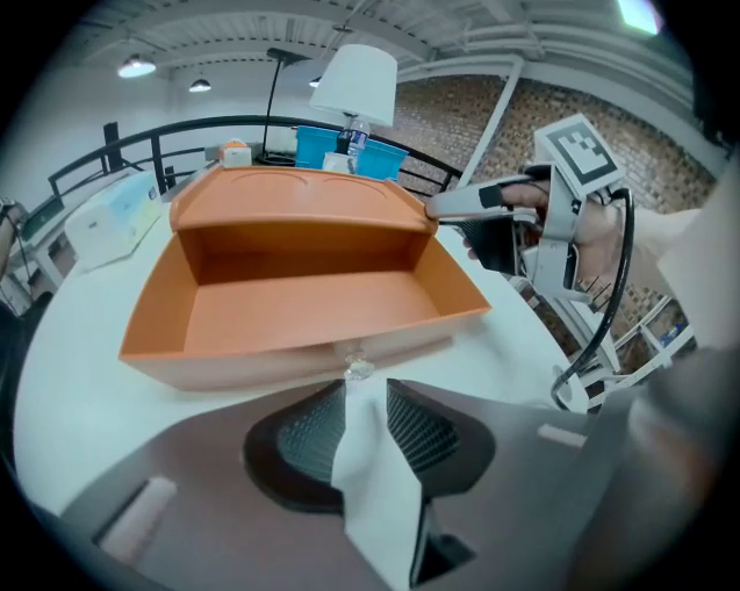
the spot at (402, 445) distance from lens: 0.091 m
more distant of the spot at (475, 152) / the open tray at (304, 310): the spot at (475, 152)
